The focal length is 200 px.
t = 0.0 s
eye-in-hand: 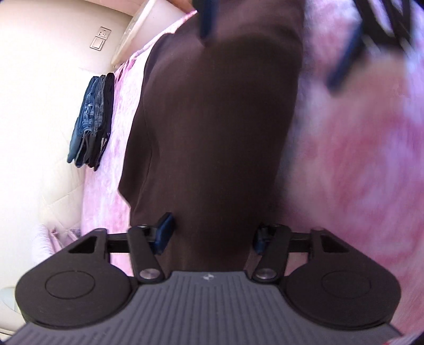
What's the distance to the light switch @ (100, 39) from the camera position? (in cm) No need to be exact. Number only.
89
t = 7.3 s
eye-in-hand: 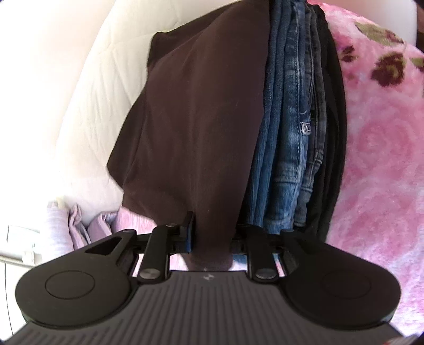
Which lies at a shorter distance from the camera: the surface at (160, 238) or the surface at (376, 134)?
surface at (160, 238)
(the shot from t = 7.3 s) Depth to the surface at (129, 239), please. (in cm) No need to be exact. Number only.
8
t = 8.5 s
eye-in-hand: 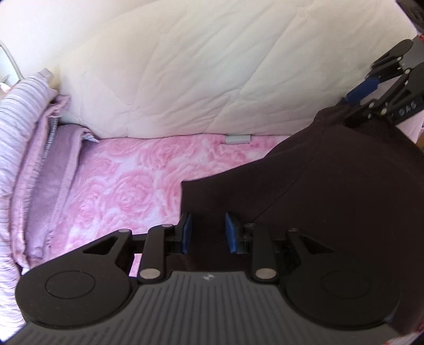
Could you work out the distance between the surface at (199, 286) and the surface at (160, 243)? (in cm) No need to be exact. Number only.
3
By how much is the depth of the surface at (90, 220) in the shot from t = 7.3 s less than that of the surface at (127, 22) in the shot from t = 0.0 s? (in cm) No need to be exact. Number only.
32
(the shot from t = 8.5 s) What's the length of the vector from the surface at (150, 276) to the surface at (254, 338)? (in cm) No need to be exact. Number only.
4
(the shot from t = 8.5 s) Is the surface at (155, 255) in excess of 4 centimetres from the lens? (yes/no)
Yes
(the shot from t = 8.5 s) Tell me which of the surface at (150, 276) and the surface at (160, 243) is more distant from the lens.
surface at (160, 243)
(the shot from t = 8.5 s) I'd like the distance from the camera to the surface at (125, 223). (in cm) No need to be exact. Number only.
41
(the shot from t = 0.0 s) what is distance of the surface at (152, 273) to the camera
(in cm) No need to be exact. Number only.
6
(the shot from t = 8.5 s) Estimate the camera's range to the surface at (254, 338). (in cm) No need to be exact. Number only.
3
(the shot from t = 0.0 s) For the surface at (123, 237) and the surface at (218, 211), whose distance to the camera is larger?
surface at (218, 211)
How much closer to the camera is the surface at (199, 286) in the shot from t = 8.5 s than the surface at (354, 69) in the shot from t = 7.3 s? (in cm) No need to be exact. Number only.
12
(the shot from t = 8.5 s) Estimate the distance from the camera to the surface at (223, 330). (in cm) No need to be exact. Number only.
4
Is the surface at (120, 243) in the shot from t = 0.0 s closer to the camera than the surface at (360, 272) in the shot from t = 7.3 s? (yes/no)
No
